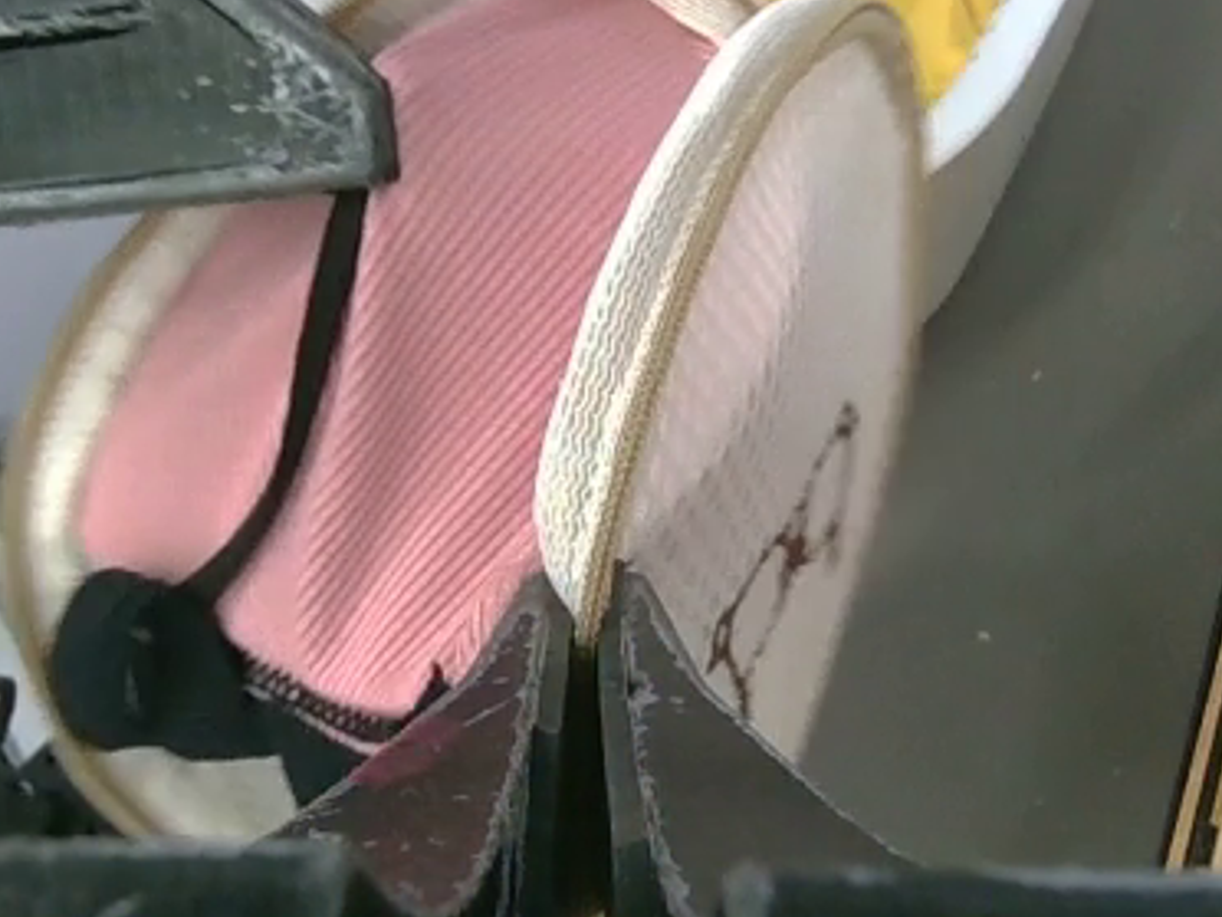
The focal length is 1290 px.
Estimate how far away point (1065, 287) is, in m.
0.514
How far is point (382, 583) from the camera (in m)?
0.165
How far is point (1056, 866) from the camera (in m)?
0.427
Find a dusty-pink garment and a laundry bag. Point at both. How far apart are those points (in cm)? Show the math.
Dusty-pink garment: pixel (540, 93), depth ~ 16.9 cm
Laundry bag: pixel (612, 333), depth ~ 13.0 cm
Offset in the image plane ~ 3.6 cm
Depth offset = 16.9 - 13.0 = 3.9 cm
Distance = sqrt(offset in the image plane**2 + depth offset**2) = sqrt(3.6**2 + 3.9**2) = 5.3 cm
